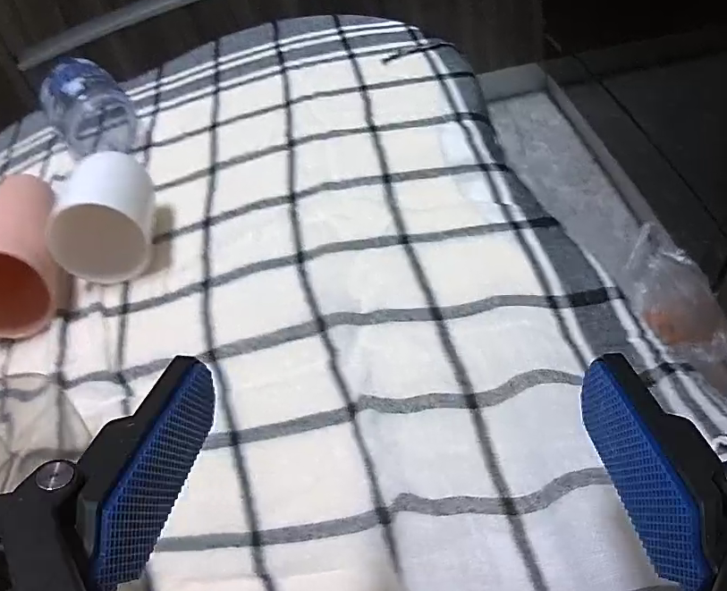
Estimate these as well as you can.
| extra depth of the plastic bag located at column 694, row 316 over the surface at column 61, row 109 (centimeters) | 18.7 |
| the surface at column 362, row 123 z-depth (centimeters) | 37.1 |
| the cloth located at column 390, row 316 / the plastic bag located at column 694, row 316 distance (centimeters) | 47.1 |
| the surface at column 118, row 502 z-depth (centimeters) | 7.5 |
| measured depth of the cloth located at column 390, row 316 (centimeters) | 27.3 |
| range delta the surface at column 15, row 266 minus the surface at column 467, row 417 (centimeters) | 9.1 |
